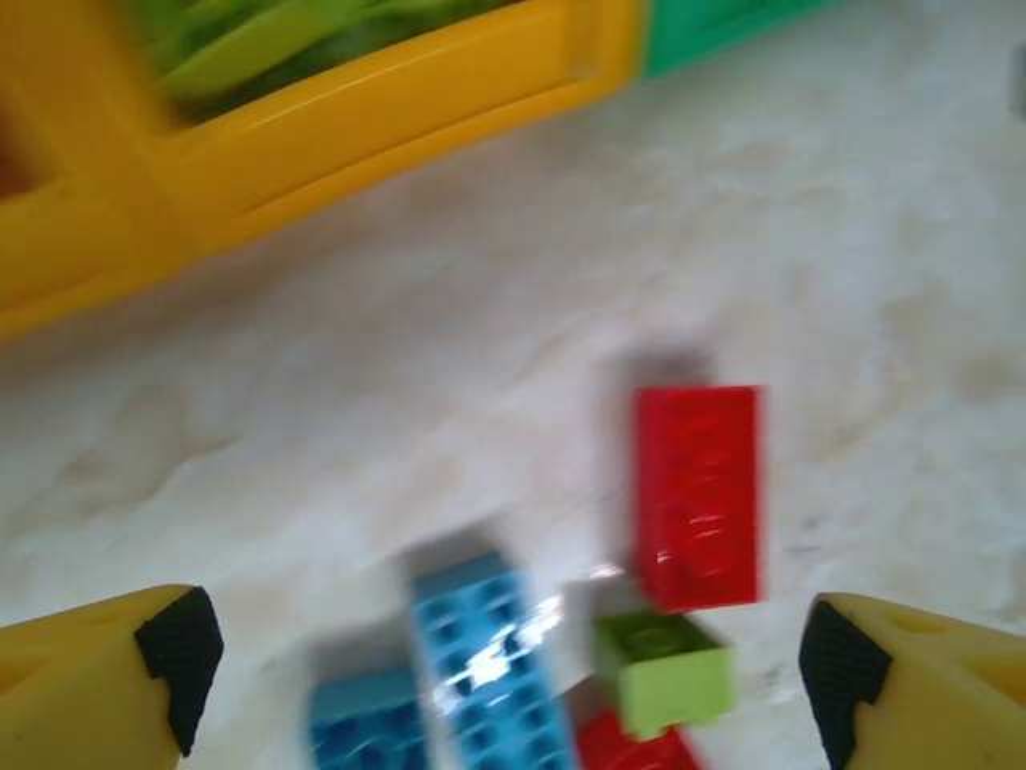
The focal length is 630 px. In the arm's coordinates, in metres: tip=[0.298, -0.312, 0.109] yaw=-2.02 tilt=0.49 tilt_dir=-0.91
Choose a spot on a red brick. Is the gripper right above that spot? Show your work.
Red brick: at (696, 493)
Where the gripper would land: (433, 501)
Offset right in the picture ≈ 0.072 m
Offset up in the picture ≈ 0.003 m
Picture right, in the arm's axes = (cos(yaw), sin(yaw)) = (cos(-2.02), sin(-2.02)) = (-0.434, -0.901)
Picture up, in the arm's axes = (-sin(yaw), cos(yaw)) = (0.901, -0.434)
Move = offset right · picture right + offset up · picture up = 0.072 · (-0.434, -0.901) + 0.003 · (0.901, -0.434) = (-0.029, -0.066) m
Goal = tip + move = (0.298, -0.312) + (-0.029, -0.066) = (0.269, -0.378) m
Distance to move = √((-0.029)² + (-0.066)²) = 0.072 m
Lined up (within 0.02 m)? 0.072 ≥ 0.02, so no
